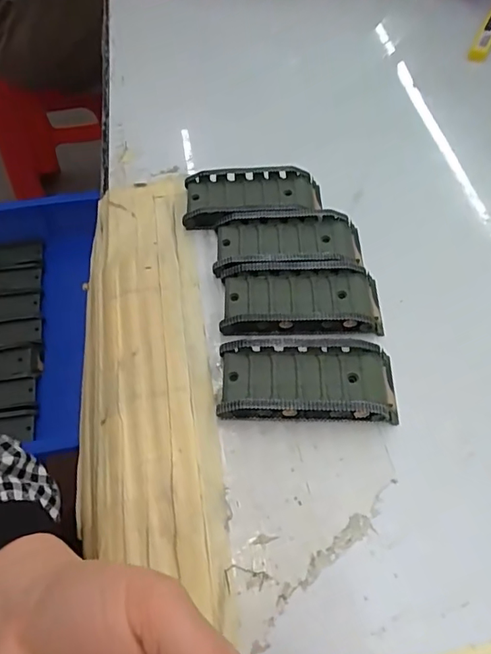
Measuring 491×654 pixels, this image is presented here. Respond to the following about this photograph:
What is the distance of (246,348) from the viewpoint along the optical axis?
28.4 centimetres

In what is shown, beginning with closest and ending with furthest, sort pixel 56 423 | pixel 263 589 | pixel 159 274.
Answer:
pixel 263 589
pixel 159 274
pixel 56 423

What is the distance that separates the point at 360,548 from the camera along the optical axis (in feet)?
0.792

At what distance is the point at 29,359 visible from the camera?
617 mm

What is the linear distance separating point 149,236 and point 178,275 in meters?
0.039

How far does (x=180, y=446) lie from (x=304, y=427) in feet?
0.225

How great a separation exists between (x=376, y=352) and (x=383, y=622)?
133 millimetres

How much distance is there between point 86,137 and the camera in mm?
1367

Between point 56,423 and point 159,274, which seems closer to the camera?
point 159,274

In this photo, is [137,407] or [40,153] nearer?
[137,407]

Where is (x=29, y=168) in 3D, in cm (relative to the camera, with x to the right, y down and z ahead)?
(-56.2, -41.3, 127.0)

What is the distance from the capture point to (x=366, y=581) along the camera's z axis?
9.17 inches

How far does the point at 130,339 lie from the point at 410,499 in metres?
0.177

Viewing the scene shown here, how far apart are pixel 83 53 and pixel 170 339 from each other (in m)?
0.767

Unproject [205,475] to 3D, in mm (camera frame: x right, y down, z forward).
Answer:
(-21, 77, 257)

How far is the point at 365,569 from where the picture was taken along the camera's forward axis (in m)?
0.236

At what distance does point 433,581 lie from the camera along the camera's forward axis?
0.233 metres

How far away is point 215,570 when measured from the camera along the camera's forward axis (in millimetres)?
234

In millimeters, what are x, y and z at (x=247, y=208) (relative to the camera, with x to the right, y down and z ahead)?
(1, -81, 339)

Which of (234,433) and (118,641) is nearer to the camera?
(118,641)

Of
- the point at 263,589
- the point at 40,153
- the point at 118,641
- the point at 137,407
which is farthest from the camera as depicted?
the point at 40,153

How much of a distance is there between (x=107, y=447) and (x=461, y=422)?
0.644 ft

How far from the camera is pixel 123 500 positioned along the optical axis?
9.74 inches
